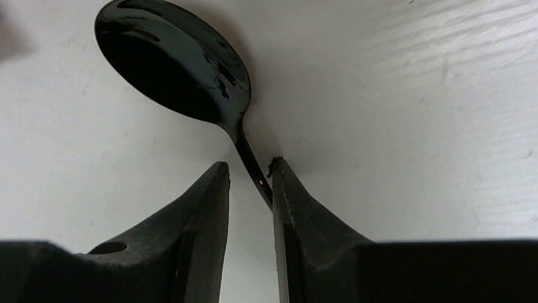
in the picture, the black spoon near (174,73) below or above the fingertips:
Above
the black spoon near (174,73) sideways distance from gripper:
Left: 0.021 m
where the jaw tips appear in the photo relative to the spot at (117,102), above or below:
Below
